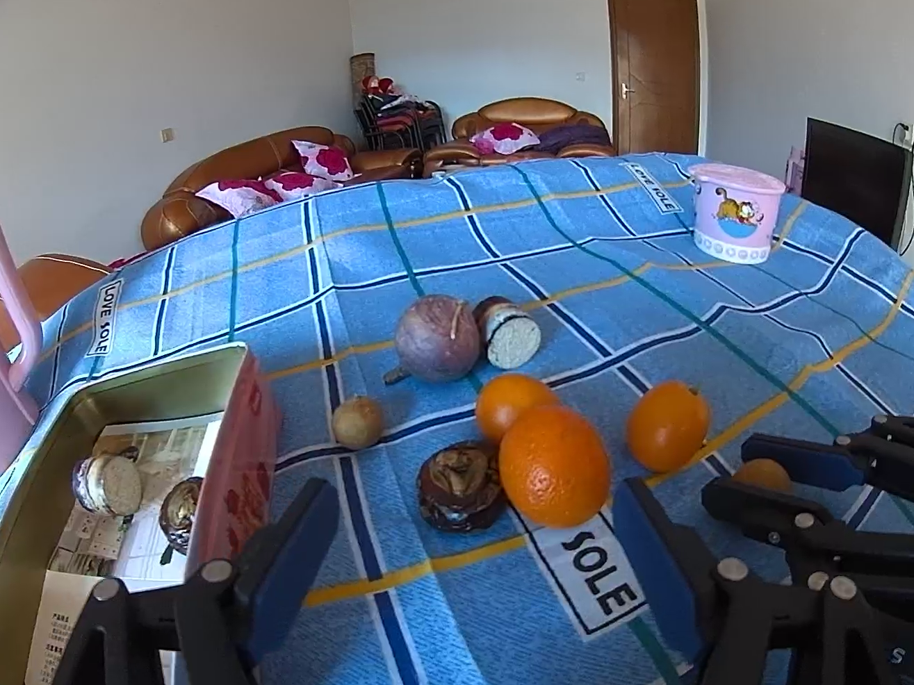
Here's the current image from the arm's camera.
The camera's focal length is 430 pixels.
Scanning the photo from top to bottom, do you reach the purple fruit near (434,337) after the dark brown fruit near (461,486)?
no
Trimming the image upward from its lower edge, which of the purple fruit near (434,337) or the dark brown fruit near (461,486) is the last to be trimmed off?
the purple fruit
